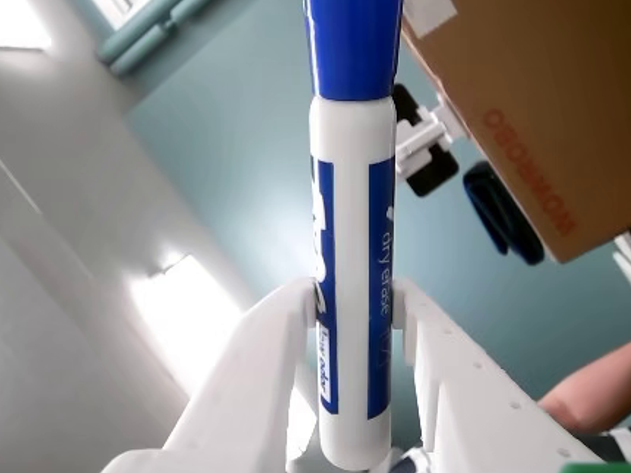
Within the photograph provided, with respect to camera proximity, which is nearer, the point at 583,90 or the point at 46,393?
the point at 583,90

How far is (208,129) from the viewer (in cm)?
335.1

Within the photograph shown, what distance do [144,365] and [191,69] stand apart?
6.015 ft

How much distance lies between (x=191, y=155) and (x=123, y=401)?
1621 mm

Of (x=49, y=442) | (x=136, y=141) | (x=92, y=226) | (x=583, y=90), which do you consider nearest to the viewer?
(x=583, y=90)

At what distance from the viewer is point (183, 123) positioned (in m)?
3.369

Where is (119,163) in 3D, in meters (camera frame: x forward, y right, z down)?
(3.073, -1.150, -0.434)

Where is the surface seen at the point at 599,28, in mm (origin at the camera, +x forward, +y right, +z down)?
(499, 295, -216)

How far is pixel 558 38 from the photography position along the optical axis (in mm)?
513

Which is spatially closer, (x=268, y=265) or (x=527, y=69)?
(x=527, y=69)

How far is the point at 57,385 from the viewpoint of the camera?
223.2 centimetres

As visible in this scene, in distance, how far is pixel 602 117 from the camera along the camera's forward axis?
0.526 metres

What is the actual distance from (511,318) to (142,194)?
2464 mm

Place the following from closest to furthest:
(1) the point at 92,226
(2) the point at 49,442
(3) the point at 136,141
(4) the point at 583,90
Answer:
(4) the point at 583,90, (2) the point at 49,442, (1) the point at 92,226, (3) the point at 136,141

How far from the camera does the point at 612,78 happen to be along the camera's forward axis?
0.511m

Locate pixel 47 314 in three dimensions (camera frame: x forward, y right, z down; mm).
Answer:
(2323, -1156, 333)

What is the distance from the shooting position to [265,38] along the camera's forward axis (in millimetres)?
3148

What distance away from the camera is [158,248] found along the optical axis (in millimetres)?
3015

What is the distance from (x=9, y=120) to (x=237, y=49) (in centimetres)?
132.4

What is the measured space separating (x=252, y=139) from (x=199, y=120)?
0.366m

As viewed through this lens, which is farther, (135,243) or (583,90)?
(135,243)

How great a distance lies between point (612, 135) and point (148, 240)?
108.56 inches

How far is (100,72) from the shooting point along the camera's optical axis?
3.304 m
